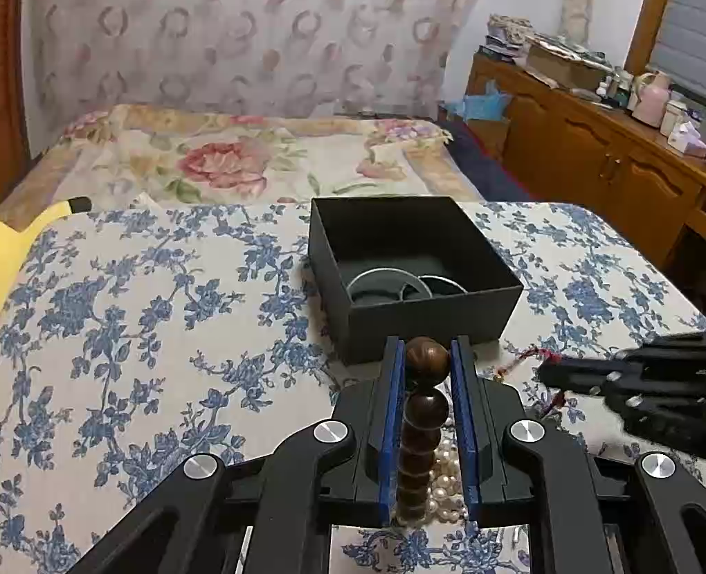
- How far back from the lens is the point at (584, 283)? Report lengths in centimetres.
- 39.3 centimetres
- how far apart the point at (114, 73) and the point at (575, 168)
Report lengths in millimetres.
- 2183 millimetres
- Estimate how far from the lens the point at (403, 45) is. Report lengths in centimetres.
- 193.9 centimetres
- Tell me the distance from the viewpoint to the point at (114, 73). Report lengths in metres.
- 1.649 metres
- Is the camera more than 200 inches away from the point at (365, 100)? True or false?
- false
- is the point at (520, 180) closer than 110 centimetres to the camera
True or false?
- false
